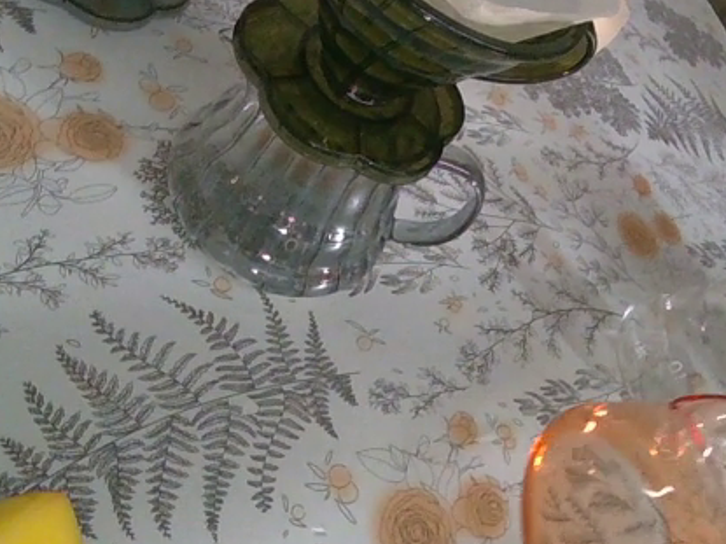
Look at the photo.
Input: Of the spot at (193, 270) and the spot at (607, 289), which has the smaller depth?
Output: The spot at (193, 270)
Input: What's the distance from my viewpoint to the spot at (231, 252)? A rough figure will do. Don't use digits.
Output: Two hundred ninety-five millimetres
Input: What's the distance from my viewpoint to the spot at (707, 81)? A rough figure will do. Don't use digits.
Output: Six hundred seventy-one millimetres
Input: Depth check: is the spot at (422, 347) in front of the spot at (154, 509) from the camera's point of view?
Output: No
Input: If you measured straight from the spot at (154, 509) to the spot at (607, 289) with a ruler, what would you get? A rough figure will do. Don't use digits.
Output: Three hundred twelve millimetres
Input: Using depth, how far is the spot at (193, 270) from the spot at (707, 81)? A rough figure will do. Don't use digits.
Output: Five hundred ninety-two millimetres
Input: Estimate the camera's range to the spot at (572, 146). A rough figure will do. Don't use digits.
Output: Five hundred millimetres
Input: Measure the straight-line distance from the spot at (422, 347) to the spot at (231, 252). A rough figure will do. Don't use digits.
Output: One hundred thirteen millimetres
